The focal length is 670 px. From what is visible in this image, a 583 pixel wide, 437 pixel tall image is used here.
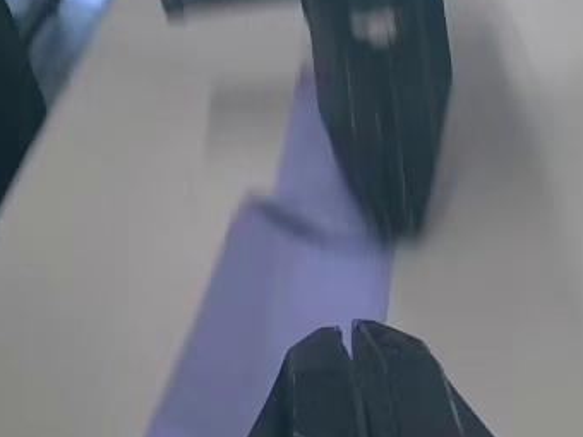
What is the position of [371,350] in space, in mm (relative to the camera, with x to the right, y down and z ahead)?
(9, 16, 79)

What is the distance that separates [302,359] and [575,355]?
87 millimetres

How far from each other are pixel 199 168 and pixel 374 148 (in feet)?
0.178

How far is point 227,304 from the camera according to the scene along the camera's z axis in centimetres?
15.8

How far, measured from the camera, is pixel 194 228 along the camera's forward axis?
0.176 metres

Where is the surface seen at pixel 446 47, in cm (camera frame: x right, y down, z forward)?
(3.7, -4.1, 16.5)

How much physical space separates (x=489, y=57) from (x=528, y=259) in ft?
0.281

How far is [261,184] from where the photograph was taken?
18.5cm

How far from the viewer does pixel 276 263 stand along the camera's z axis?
16.5cm

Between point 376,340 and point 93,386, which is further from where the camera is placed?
point 93,386

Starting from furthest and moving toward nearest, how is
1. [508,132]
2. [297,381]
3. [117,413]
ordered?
[508,132] > [117,413] > [297,381]

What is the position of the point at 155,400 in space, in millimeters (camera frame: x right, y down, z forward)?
(-29, 39, 140)

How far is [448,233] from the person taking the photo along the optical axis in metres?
0.167

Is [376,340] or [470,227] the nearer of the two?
[376,340]

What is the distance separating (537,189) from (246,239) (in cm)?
7.7

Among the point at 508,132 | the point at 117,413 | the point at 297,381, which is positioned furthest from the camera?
the point at 508,132

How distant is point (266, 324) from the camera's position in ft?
0.505

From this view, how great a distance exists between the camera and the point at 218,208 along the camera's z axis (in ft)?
0.593

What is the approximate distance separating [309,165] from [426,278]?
0.162 ft

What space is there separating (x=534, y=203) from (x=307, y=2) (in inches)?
2.99

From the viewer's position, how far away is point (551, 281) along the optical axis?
15.5cm

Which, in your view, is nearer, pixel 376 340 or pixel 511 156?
pixel 376 340

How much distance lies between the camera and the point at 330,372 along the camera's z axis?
0.075 metres
